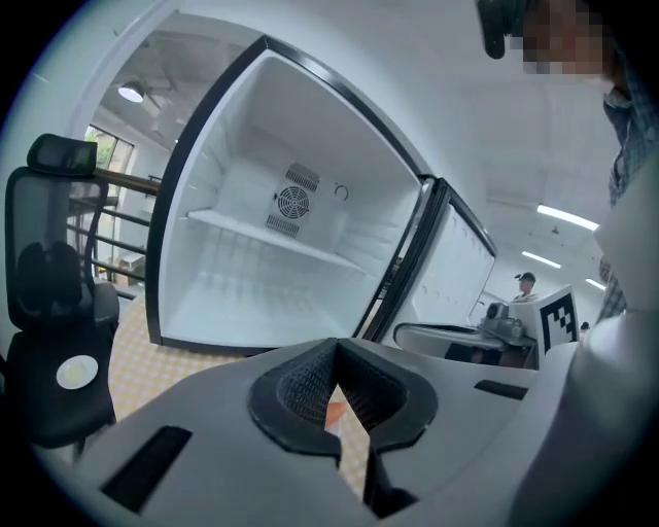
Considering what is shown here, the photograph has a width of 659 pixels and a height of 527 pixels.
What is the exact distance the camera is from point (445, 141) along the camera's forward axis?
137.4 cm

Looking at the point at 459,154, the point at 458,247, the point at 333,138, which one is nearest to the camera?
the point at 333,138

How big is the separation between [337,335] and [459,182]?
2697mm

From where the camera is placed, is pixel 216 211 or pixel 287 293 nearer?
pixel 216 211

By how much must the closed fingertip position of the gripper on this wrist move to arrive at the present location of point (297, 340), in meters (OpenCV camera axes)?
(-0.079, 0.106, 0.179)

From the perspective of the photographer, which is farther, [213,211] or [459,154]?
[459,154]

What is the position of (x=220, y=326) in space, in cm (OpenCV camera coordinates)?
(-19.2, 11.3, 22.2)

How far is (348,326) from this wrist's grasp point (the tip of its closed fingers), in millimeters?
280

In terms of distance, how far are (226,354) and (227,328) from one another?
0.06m

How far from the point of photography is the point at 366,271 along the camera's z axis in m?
0.36

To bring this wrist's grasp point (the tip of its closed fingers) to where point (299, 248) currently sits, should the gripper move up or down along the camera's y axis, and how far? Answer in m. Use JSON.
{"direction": "up", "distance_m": 0.074}

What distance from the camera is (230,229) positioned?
0.626ft

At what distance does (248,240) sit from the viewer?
360 millimetres

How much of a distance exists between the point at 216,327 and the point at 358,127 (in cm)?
41.0

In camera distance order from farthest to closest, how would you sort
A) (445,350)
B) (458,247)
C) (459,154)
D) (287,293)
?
(459,154)
(287,293)
(458,247)
(445,350)

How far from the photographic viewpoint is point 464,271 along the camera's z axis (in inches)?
14.45

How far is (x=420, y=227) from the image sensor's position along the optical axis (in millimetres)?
298

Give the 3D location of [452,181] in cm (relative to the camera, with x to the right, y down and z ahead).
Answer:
(162.9, -108.1, 167.8)

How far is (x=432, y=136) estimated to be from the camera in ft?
4.14

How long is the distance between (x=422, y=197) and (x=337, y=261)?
0.24m

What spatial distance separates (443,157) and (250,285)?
90.33 inches

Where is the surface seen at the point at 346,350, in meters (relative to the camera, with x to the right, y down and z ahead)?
(0.009, 0.061, 0.097)

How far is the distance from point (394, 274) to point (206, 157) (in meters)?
0.39

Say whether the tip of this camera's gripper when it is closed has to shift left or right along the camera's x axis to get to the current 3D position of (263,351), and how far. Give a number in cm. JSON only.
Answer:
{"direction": "left", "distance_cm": 13.0}

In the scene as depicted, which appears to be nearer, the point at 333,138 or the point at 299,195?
the point at 333,138

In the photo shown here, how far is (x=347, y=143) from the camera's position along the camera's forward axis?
0.857 feet

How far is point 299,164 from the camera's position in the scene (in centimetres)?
35.5
